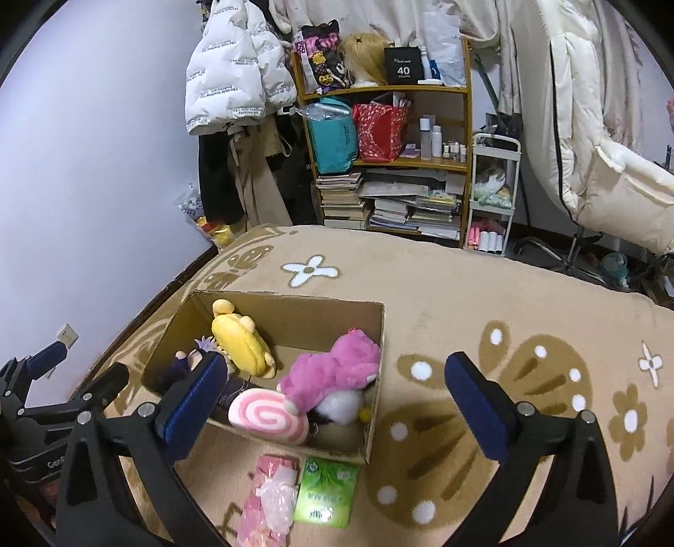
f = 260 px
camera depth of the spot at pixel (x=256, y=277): 48.4 cm.
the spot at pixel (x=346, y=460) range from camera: 19.7 cm.
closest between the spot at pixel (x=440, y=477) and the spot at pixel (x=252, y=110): The spot at pixel (x=440, y=477).
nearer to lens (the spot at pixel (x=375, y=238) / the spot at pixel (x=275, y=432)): The spot at pixel (x=275, y=432).
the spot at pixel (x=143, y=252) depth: 97.9 cm.
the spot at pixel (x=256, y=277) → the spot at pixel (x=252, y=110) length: 63.8 cm.
